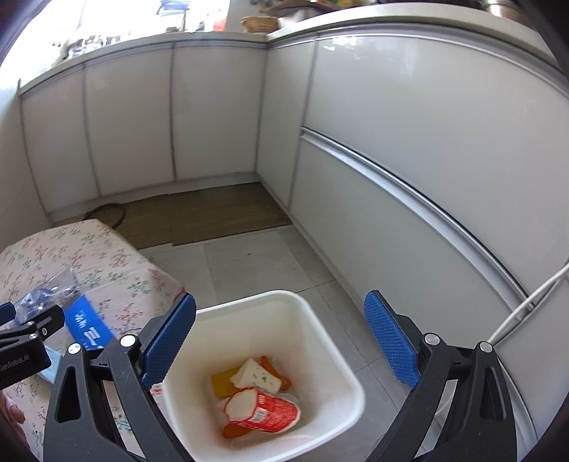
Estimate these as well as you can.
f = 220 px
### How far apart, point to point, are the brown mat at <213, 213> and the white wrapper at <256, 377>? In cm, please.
~68.5 cm

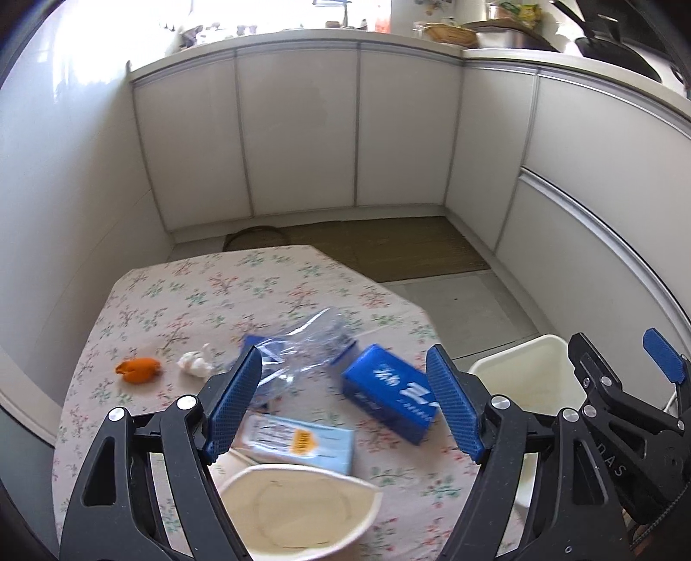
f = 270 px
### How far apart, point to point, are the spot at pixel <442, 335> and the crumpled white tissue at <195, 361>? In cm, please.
~58.7 cm

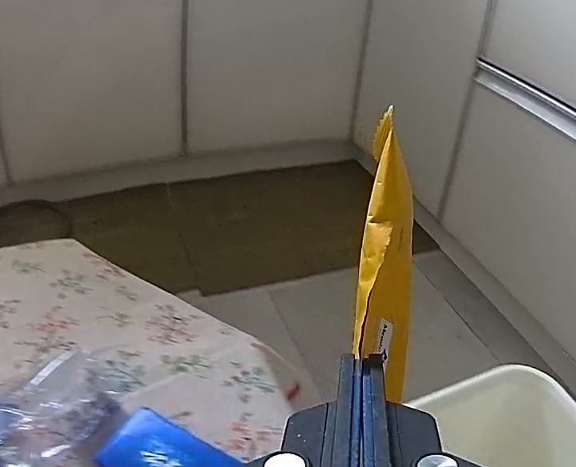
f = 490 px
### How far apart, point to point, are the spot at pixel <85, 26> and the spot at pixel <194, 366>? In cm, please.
~73.1 cm

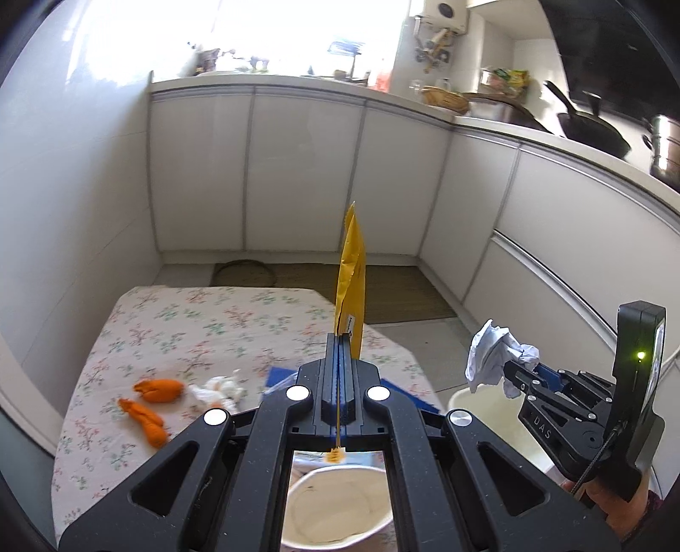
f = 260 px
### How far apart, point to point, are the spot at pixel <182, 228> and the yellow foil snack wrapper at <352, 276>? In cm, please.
~100.7 cm

